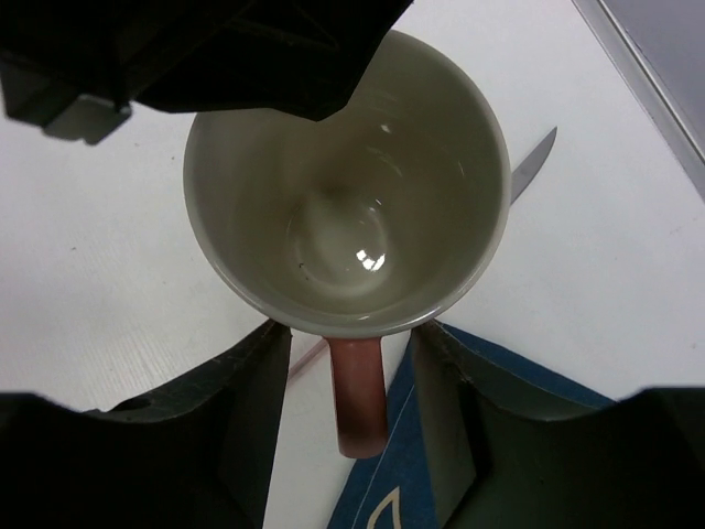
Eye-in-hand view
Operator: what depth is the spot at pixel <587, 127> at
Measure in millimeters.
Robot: 395 mm or so.
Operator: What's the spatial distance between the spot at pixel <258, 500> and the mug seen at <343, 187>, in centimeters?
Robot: It's about 10.0 cm.
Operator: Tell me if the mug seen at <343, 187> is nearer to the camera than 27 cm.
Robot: yep
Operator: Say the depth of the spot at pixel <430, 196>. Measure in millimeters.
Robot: That's 138 mm.
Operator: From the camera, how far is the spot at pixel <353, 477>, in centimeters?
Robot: The camera is 31.0 cm from the spot at pixel <353, 477>.
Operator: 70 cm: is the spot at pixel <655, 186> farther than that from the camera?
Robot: nope
